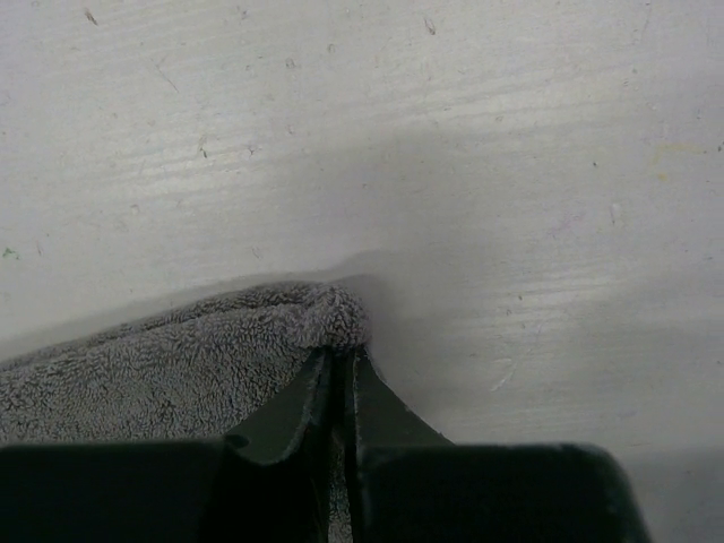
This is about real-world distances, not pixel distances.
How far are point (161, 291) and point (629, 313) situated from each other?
16.2 cm

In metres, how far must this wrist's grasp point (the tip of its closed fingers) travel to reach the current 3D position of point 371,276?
0.03

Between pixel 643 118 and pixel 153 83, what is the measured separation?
0.501ft

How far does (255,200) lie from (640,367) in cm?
14.2

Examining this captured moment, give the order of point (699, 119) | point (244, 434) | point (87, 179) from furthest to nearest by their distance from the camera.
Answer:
1. point (87, 179)
2. point (699, 119)
3. point (244, 434)

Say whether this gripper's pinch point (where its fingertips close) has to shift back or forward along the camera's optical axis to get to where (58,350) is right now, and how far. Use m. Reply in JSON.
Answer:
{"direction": "forward", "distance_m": 0.020}

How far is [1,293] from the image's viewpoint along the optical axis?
166 millimetres

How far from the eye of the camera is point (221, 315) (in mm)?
155

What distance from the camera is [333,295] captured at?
0.475ft

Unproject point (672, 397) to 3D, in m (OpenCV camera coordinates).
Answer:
(0.104, 0.042, 0.149)

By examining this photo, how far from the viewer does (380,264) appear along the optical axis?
0.15 m

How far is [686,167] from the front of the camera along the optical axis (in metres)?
0.13

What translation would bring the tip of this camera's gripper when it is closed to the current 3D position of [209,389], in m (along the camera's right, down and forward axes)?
(-0.049, 0.017, 0.009)

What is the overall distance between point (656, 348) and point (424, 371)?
3.05 inches

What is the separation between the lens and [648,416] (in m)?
0.15

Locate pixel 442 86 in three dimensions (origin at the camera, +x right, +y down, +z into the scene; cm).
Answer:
(2.2, -5.7, 13.3)

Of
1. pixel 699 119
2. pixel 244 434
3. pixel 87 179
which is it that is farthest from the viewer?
pixel 87 179

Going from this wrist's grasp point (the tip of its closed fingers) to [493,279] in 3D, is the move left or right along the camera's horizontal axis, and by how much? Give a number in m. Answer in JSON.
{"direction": "right", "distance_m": 0.049}

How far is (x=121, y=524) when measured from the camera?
30 millimetres

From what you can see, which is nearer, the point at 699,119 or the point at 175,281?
the point at 699,119

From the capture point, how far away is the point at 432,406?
159 mm

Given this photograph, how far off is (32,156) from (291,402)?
0.14 metres

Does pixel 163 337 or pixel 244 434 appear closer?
pixel 244 434

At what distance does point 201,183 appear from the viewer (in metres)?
0.15

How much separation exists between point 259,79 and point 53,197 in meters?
0.09

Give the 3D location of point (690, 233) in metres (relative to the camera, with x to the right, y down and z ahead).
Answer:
(0.100, -0.013, 0.136)

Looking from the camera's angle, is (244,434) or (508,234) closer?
(244,434)
